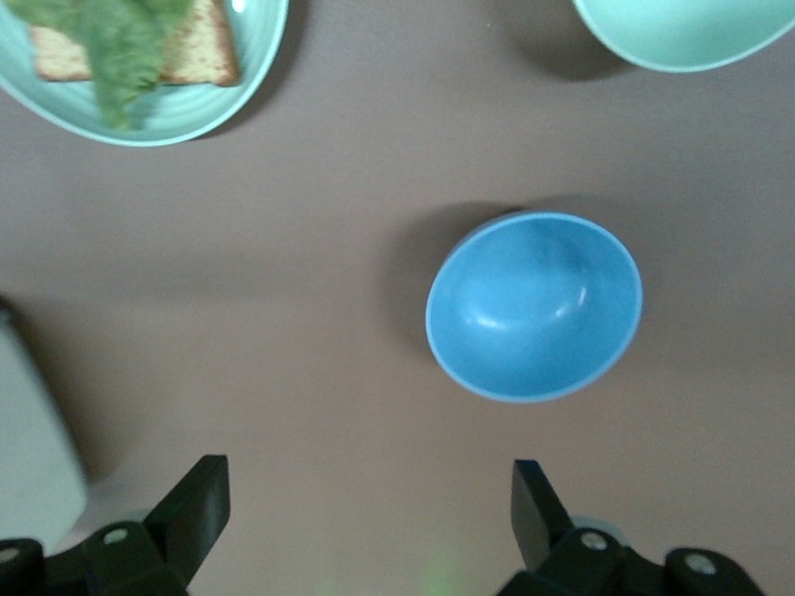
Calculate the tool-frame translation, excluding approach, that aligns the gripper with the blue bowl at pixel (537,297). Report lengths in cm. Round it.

11 centimeters to the right; 5 centimeters up

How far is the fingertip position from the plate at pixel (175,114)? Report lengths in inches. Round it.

~10 inches

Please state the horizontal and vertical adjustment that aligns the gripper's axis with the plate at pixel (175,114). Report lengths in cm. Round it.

13 centimeters to the left; 17 centimeters up

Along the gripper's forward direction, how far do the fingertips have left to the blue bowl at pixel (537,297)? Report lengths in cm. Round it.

~19 centimeters

